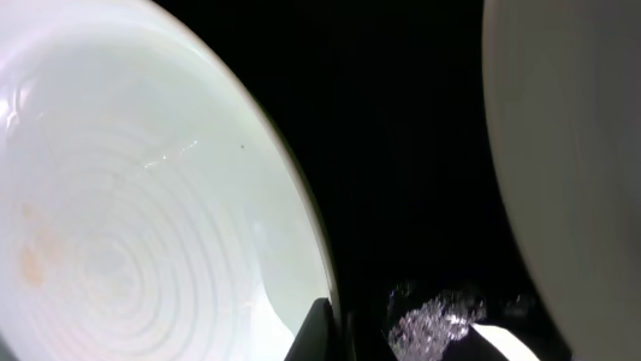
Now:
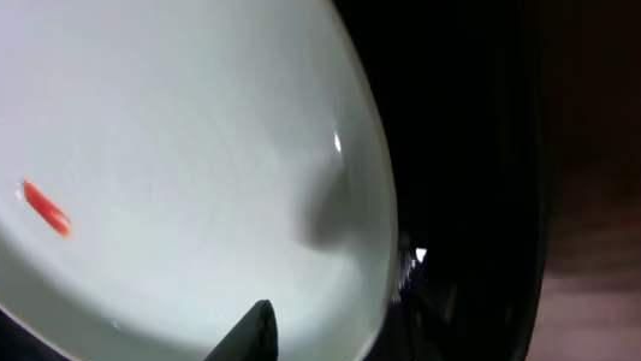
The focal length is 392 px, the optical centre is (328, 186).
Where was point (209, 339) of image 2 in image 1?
out of view
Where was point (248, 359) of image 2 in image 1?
on the gripper
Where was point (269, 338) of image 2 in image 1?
on the gripper
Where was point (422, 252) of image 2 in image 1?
out of view
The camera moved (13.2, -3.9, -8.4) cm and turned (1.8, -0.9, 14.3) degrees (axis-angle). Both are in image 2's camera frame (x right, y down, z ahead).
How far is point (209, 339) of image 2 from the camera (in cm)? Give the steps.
Match in image 1: out of view, so can't triangulate
Estimated depth: about 13.8 cm
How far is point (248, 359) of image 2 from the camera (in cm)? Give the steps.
Match in image 1: it moves with the camera, so can't triangulate
Estimated depth: about 6.8 cm
